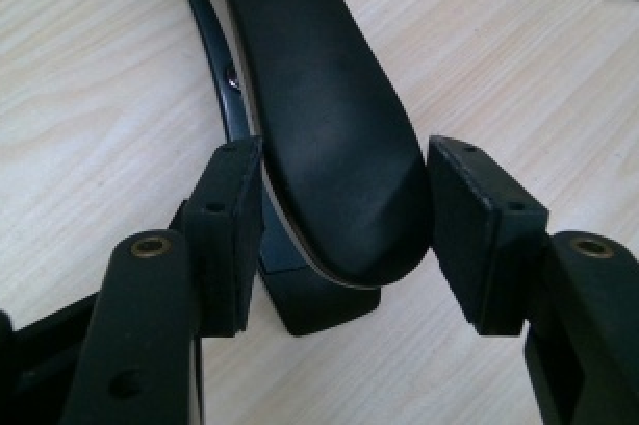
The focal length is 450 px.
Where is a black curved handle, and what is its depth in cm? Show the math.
Location: (346, 173)
Edges: (256, 130), (390, 85)
Size in pixels = sqrt((390 - 256)^2 + (130 - 85)^2) = 141 px
Actual size ≈ 3.4 cm
Distance = focal length * actual size / size in pixels = 450 * 3.4 / 141 = 10.9 cm
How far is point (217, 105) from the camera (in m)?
0.203
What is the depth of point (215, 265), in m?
0.079
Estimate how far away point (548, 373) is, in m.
0.068
